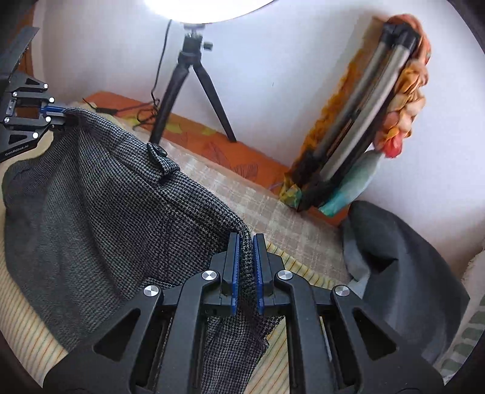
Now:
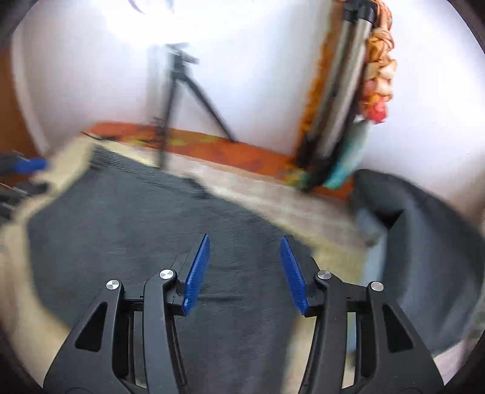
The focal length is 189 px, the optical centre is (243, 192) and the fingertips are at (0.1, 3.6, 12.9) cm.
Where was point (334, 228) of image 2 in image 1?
[319, 254]
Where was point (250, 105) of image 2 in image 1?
[257, 106]
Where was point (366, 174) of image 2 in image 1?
[365, 206]
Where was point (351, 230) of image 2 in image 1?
[336, 259]
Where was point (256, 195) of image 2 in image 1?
[245, 203]
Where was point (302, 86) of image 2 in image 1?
[318, 99]
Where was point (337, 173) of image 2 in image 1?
[336, 199]
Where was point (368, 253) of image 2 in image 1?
[350, 285]
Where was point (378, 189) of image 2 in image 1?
[373, 224]
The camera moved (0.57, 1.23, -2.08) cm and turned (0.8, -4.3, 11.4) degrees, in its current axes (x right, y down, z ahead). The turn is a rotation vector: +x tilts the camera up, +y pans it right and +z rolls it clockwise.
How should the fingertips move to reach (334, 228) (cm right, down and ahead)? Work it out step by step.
Same point in image 1: (319, 254)
Lens distortion: significant, but it mostly cancels in the depth
With the camera's turn undone = (319, 254) rotated by (-0.8, 4.3, -11.4) degrees = (348, 241)
Parallax in x = 348 - 334 = 14 px
Pixels from centre = 348 - 243 = 105 px
Depth = (focal length * move right - pixels from centre * move ahead) / parallax = (189 * 0.57 - 105 * (-2.08)) / 14 = (107.73 - (-218.4)) / 14 = 326.13 / 14 = 23.3 cm
Right of the camera: about 12.5 cm
Down from the camera: about 5.0 cm
Offset = (right, down, depth) - fingertips = (12.5, 5.0, 23.3) - (0.1, 3.6, 12.9) = (12.4, 1.4, 10.4) cm
Between the fingers? no
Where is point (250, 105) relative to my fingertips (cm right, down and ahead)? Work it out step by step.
Same point in image 1: (257, 106)
Lens distortion: small
With the camera's turn undone = (257, 106) rotated by (-0.8, 4.3, -11.4) degrees = (254, 106)
Parallax in x = 254 - 250 = 4 px, too small to triangulate
Estimated depth: about 29.8 cm
Right of the camera: about 1.2 cm
Down from the camera: about -14.8 cm
Offset = (right, down, depth) - fingertips = (1.2, -14.8, 29.8) - (0.1, 3.6, 12.9) = (1.1, -18.4, 16.9) cm
Between the fingers? no
